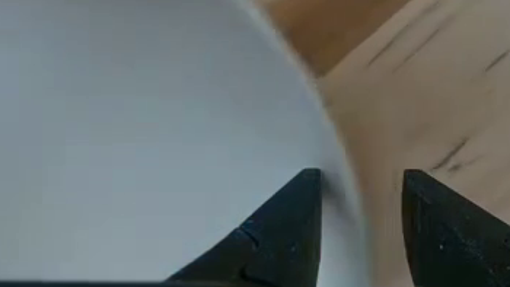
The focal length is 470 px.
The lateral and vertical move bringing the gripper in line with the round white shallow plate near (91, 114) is 7.2 cm left and 1.1 cm up.
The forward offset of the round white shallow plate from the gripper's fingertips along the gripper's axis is 2.0 cm.
